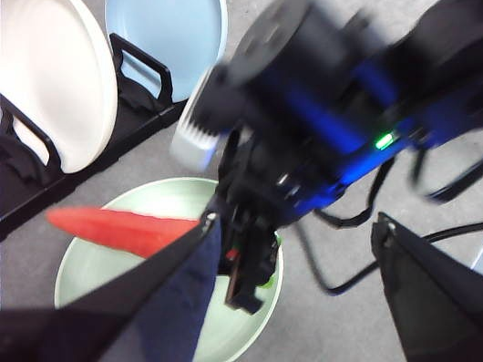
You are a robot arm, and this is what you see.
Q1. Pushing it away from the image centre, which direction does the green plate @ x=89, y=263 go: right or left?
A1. left

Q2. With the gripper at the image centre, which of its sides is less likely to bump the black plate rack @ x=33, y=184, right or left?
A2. right

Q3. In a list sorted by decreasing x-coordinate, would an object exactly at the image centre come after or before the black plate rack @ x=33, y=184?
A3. before

